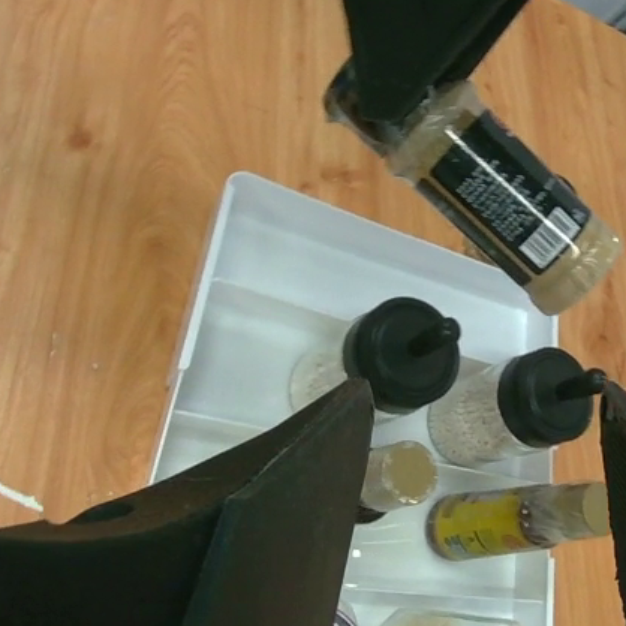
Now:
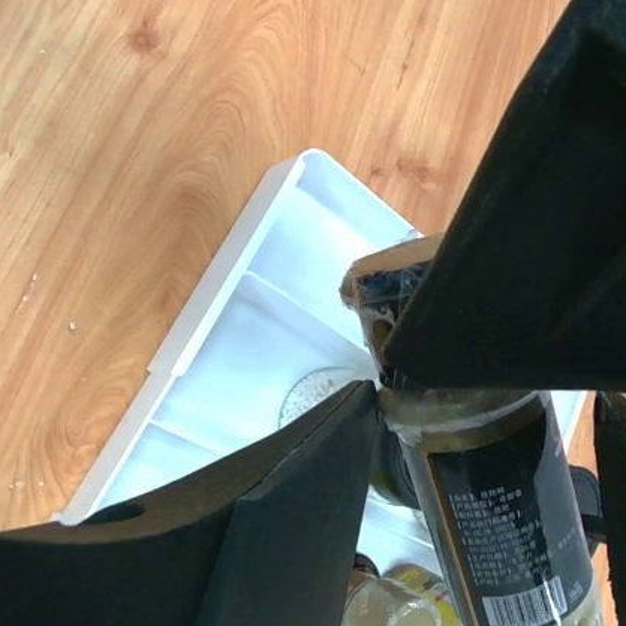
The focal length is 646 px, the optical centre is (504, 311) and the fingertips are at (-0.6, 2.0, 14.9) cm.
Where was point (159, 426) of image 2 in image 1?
[186, 426]
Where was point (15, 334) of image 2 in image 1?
[53, 383]
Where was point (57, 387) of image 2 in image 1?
[98, 415]
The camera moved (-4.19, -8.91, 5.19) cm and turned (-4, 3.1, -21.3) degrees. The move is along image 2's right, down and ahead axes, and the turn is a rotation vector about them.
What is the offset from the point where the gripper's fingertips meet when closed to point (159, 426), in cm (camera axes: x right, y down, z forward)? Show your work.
In image 1: (186, 426)
Lens distortion: small
Without the rotation = (186, 426) rotated by (4, -3.1, 21.3) degrees = (131, 251)
Shift in y = 251 - 426 = -175 px
Pixels from centre = 251 - 311 = -60 px
Depth = (focal length · move down - pixels from centre · move ahead) / shift = (646 · (-8.91) - (-60) · 5.19) / (-175) = (-5755.86 - (-311.4)) / (-175) = -5444.46 / (-175) = 31.1 cm
Right of the camera ≈ -16.8 cm
Down from the camera ≈ 5.6 cm
Offset = (right, down, depth) - fingertips = (-16.8, 5.6, 31.1) - (-0.6, 2.0, 14.9) = (-16.2, 3.6, 16.2) cm
Would the fingertips close on that exact spot? no
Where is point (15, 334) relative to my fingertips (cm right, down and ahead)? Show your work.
In image 1: (53, 383)
Lens distortion: small
Without the rotation = (53, 383) rotated by (4, -3.1, 21.3) degrees = (11, 158)
Shift in y = 158 - 334 = -176 px
Pixels from centre = 158 - 311 = -153 px
Depth = (focal length · move down - pixels from centre · move ahead) / shift = (646 · (-8.91) - (-153) · 5.19) / (-176) = (-5755.86 - (-794.07)) / (-176) = -4961.79 / (-176) = 28.2 cm
Right of the camera ≈ -21.6 cm
Down from the camera ≈ 1.0 cm
Offset = (right, down, depth) - fingertips = (-21.6, 1.0, 28.2) - (-0.6, 2.0, 14.9) = (-21.0, -1.0, 13.3) cm
Would the fingertips close on that exact spot? no
